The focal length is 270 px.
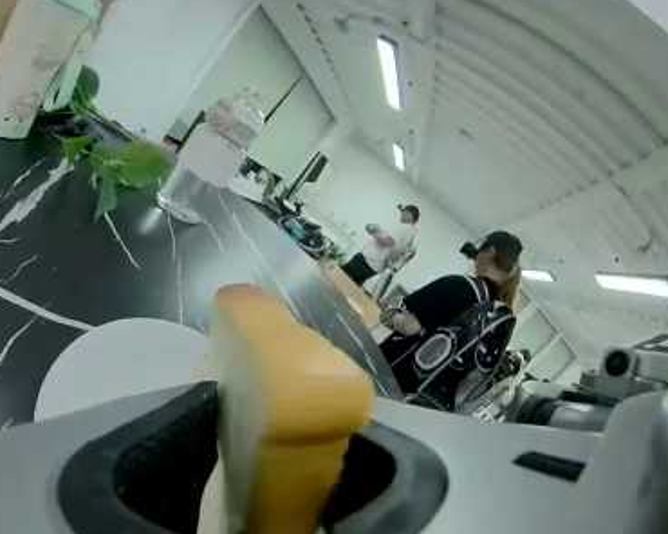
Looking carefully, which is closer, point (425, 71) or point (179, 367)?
point (179, 367)

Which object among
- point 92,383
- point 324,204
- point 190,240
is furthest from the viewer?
point 324,204

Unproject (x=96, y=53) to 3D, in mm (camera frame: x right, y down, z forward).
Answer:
(-2045, -2044, 1434)

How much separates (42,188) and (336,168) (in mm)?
5411

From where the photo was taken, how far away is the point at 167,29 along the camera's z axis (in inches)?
72.01

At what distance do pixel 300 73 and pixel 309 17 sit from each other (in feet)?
3.54

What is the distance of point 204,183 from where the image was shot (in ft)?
1.02

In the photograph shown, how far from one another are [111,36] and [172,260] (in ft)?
9.97

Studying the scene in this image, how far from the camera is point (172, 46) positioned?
6.577 feet

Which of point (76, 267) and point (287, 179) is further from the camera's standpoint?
point (287, 179)

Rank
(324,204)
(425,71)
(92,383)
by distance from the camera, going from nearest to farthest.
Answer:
(92,383) → (425,71) → (324,204)

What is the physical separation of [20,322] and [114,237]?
13.2cm

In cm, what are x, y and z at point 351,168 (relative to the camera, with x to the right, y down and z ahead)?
(38.6, -189.9, 523.1)

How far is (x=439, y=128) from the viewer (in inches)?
140.96

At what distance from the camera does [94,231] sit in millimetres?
179

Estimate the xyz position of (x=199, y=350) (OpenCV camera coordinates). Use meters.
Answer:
(-0.095, 0.064, 0.178)

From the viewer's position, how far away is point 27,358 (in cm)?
7.9

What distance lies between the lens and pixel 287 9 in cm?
271.1

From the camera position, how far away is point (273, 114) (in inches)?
159.90

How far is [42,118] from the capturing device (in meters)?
0.20

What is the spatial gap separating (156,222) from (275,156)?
4965 millimetres

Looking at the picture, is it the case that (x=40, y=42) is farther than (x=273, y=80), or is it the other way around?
(x=273, y=80)

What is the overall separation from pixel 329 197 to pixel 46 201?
17.106ft
